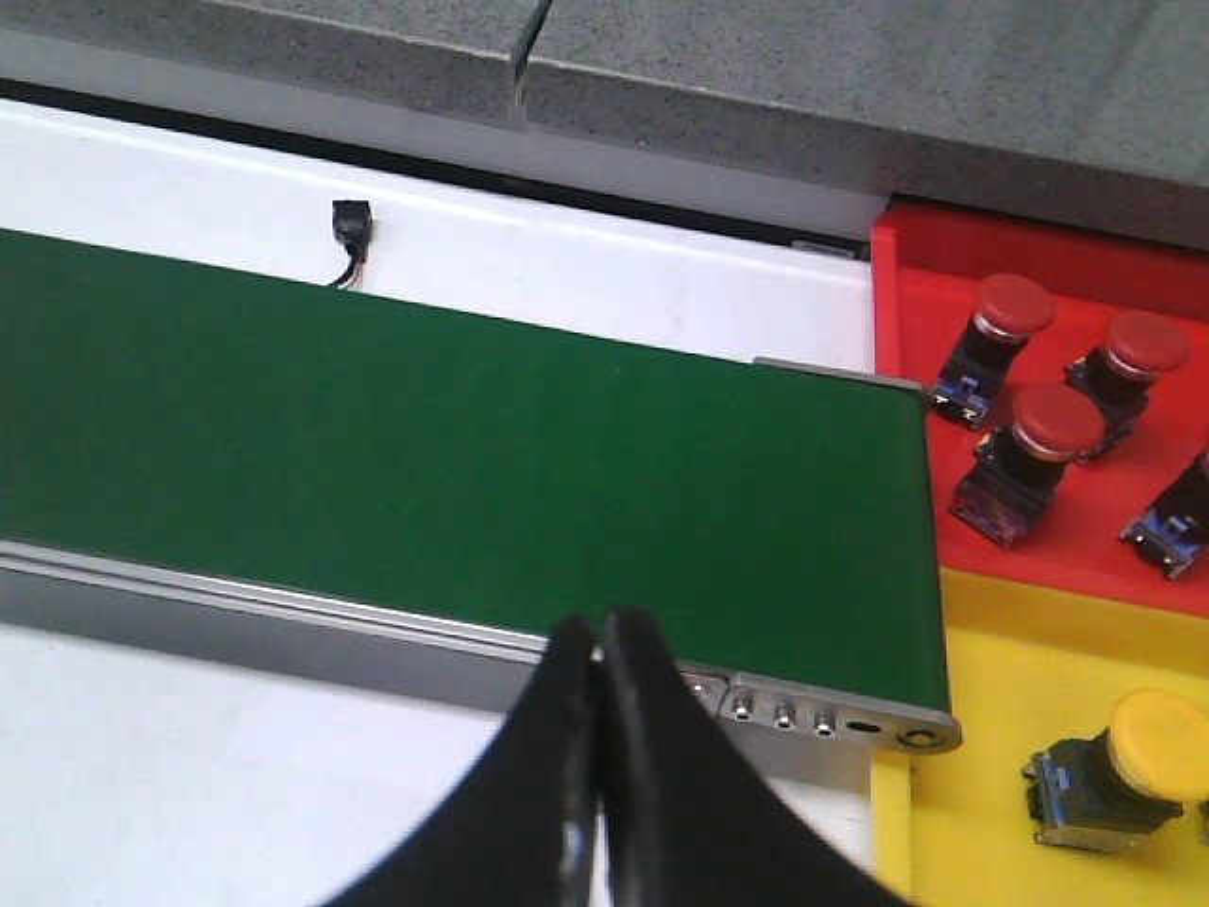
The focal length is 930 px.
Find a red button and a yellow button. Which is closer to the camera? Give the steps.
Red button: at (1013, 303), depth ≈ 44.0 cm
Yellow button: at (1157, 732), depth ≈ 30.9 cm
Depths: 30.9 < 44.0
Closer to the camera: yellow button
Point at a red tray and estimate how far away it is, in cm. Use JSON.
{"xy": [934, 250], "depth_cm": 55.5}
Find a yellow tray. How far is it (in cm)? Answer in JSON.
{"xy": [1043, 660], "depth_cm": 40.7}
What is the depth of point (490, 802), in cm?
7.4
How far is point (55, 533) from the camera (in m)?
0.328
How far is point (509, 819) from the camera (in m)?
0.071
